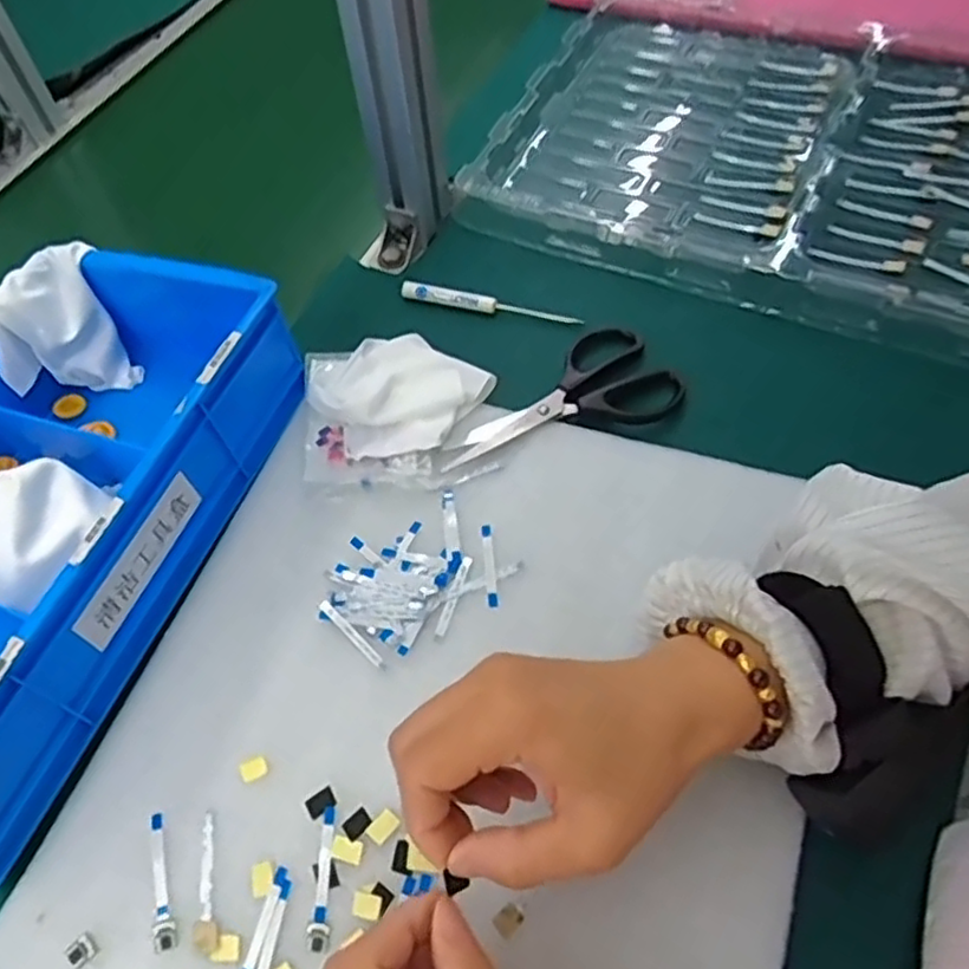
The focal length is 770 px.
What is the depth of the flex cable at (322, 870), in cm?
35.7
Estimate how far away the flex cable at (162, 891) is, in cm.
36.4
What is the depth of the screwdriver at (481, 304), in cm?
54.3
